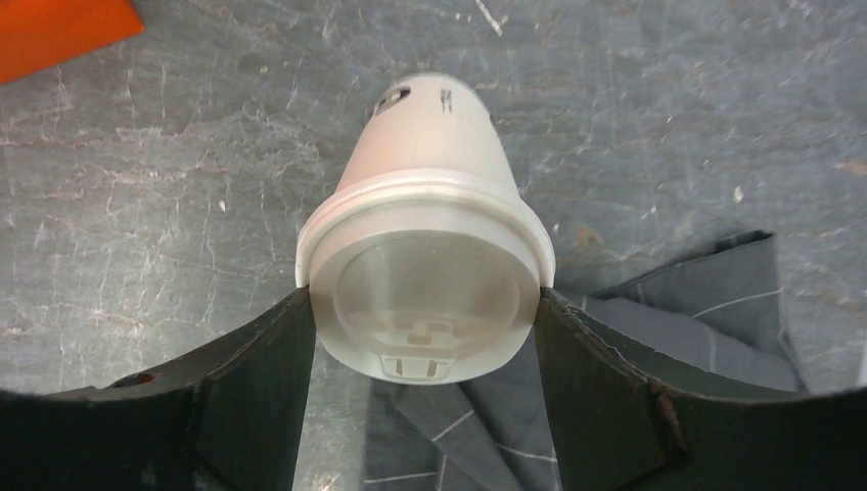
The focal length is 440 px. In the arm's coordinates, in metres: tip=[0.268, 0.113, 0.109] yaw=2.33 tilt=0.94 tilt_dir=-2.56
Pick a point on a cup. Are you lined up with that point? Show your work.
Cup: pixel (425, 256)
Where the gripper would land if it went straight down: (426, 296)
Error right in the image ≈ -0.005 m
Error up in the image ≈ 0.014 m
Image right, in the arm's axes = (cos(yaw), sin(yaw)) = (cos(2.33), sin(2.33)) = (-0.688, 0.725)
Image up, in the arm's axes = (-sin(yaw), cos(yaw)) = (-0.725, -0.688)
Move = error right · image right + error up · image up = -0.005 · (-0.688, 0.725) + 0.014 · (-0.725, -0.688) = (-0.007, -0.013) m
Goal = tip + move = (0.268, 0.113) + (-0.007, -0.013) = (0.261, 0.100) m
Length of the move = √((-0.007)² + (-0.013)²) = 0.015 m
Lined up (within 0.02 m)? 0.015 < 0.02, so yes
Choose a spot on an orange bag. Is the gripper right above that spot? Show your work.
Orange bag: pixel (97, 25)
Where the gripper would land if it went straight down: (426, 296)
Error right in the image ≈ -0.135 m
Error up in the image ≈ 0.119 m
Image right, in the arm's axes = (cos(yaw), sin(yaw)) = (cos(2.33), sin(2.33)) = (-0.688, 0.725)
Image up, in the arm's axes = (-sin(yaw), cos(yaw)) = (-0.725, -0.688)
Move = error right · image right + error up · image up = -0.135 · (-0.688, 0.725) + 0.119 · (-0.725, -0.688) = (0.007, -0.180) m
Goal = tip + move = (0.268, 0.113) + (0.007, -0.180) = (0.275, -0.067) m
Length of the move = √(0.007² + (-0.180)²) = 0.180 m
Lined up (within 0.02 m)? 0.180 ≥ 0.02, so no
